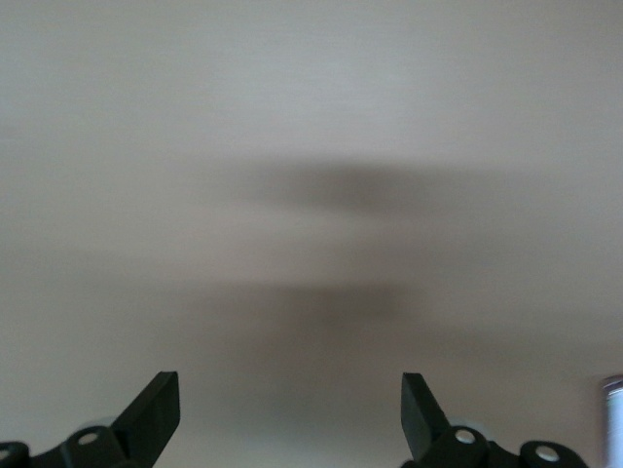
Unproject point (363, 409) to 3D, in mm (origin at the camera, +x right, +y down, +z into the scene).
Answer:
(41, 144, 316)

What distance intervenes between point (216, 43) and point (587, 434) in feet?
1.34

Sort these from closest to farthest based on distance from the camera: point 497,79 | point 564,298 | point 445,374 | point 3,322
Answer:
point 497,79, point 564,298, point 445,374, point 3,322

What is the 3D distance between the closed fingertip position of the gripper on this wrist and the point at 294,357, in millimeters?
147

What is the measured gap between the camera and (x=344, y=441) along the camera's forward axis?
327 mm

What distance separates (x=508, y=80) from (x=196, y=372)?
1.052ft

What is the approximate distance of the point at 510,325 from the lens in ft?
0.93

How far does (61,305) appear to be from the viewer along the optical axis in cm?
31.2

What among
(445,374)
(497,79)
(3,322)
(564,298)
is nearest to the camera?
(497,79)

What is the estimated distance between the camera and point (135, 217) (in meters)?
0.28

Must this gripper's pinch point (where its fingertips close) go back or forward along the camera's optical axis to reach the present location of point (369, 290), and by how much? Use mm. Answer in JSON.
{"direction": "forward", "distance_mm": 121}

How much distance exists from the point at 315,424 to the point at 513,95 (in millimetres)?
294

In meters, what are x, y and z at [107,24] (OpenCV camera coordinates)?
(-0.137, -0.141, 0.247)

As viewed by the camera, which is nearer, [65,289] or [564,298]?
[564,298]

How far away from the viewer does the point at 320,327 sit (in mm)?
297

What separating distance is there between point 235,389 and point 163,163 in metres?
0.19

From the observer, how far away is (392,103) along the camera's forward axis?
9.70 inches

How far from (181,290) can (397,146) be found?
0.20 metres

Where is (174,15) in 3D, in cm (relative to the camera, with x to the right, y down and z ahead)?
(-9.0, -14.4, 24.2)

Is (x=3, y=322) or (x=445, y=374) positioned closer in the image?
(x=445, y=374)

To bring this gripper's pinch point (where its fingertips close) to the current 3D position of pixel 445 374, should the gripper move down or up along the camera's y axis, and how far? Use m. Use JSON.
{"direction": "down", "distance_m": 0.047}

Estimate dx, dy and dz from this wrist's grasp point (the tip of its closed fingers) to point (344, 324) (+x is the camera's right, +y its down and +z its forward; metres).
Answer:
(0.033, 0.005, 0.131)

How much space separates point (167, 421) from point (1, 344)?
0.29 metres

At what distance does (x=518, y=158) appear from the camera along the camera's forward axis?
0.25 meters

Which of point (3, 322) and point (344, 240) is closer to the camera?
point (344, 240)

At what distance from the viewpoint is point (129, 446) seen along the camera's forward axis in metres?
0.11

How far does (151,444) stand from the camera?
125 mm
